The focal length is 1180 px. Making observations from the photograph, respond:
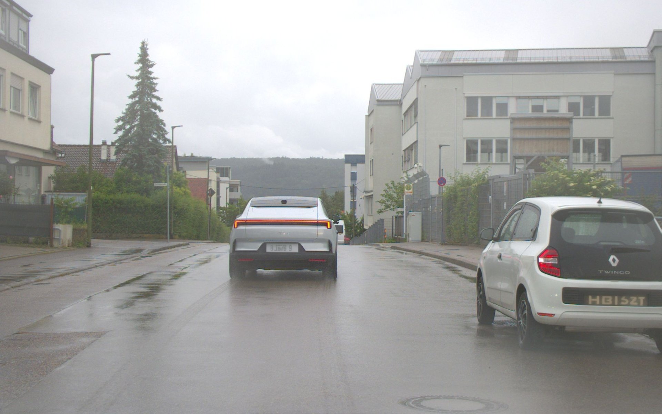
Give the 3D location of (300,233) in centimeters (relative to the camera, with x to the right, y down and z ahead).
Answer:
(-49, 53, 2041)

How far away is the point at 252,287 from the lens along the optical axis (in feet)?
67.2

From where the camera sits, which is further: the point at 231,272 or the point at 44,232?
the point at 44,232

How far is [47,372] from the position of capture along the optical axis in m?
9.78

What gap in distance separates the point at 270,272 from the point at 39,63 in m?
26.5

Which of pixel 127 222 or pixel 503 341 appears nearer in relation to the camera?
pixel 503 341

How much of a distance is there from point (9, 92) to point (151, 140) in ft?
86.2

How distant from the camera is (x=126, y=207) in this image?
6288 cm

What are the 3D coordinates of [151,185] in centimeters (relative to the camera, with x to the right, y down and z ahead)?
(-974, -96, 6483)

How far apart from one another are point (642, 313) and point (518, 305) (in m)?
1.48

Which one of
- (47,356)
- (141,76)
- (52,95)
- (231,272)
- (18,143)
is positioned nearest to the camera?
(47,356)

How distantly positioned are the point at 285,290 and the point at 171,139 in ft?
166

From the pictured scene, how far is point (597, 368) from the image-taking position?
11246 millimetres

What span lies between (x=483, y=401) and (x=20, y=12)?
3787 cm

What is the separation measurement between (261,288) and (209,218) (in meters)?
56.6

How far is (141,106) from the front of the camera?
222ft

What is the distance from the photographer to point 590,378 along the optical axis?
450 inches

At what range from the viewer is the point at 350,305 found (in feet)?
51.6

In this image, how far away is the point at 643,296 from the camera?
37.7 ft

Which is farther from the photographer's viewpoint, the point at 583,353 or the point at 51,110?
the point at 51,110

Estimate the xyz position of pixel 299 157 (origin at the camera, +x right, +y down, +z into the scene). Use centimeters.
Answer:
(-51, -77, 2041)

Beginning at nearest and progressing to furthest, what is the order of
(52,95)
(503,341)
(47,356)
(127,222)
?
(47,356) → (503,341) → (52,95) → (127,222)

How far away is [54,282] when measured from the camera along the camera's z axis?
2044cm
